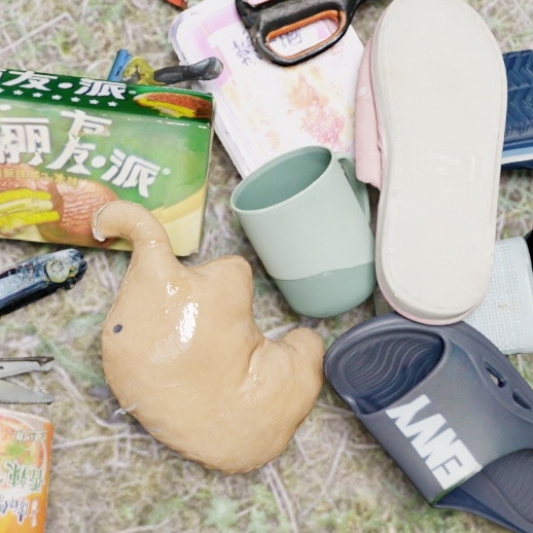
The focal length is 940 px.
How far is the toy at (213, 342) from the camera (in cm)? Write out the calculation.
Edge pixels: (102, 207), (273, 459)
Real size: about 22.3 cm
Apparent size = sqrt((273 - 102)^2 + (459 - 207)^2) = 305 px
Depth = focal length * real size / apparent size = 940 * 22.3 / 305 = 68.7 cm
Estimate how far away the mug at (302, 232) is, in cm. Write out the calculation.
Edge pixels: (276, 158), (358, 305)
Real size: about 12.5 cm
Apparent size = sqrt((358 - 276)^2 + (305 - 158)^2) = 168 px
Depth = focal length * real size / apparent size = 940 * 12.5 / 168 = 69.9 cm
